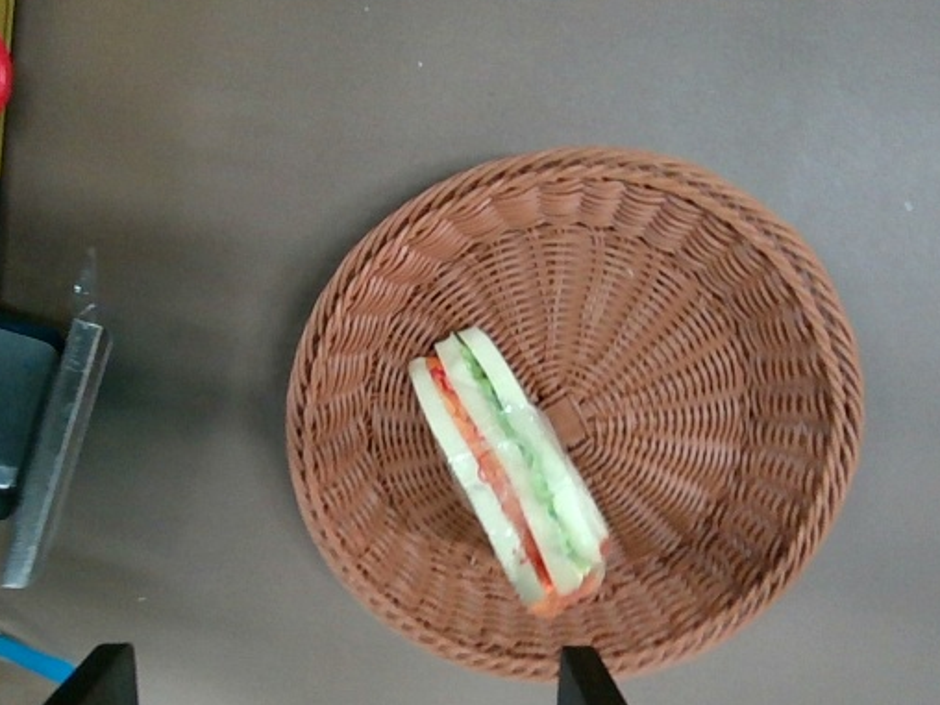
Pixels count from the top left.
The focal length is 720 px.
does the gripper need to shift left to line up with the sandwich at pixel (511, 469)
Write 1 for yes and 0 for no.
0

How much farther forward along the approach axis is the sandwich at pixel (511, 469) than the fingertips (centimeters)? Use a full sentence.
Projected onto the approach axis, the distance from the fingertips to the sandwich at pixel (511, 469) comes to 18.1 centimetres.

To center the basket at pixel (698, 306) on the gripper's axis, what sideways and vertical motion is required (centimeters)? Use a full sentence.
The in-plane displacement from the gripper axis to the basket at pixel (698, 306) amounts to 17.0 centimetres right and 7.9 centimetres up.

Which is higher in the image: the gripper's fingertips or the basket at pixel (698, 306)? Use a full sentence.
In the image, the basket at pixel (698, 306) appears higher than the gripper's fingertips.

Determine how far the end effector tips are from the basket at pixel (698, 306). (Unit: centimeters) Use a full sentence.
From the end effector fingertips to the basket at pixel (698, 306) it is 30.2 centimetres.

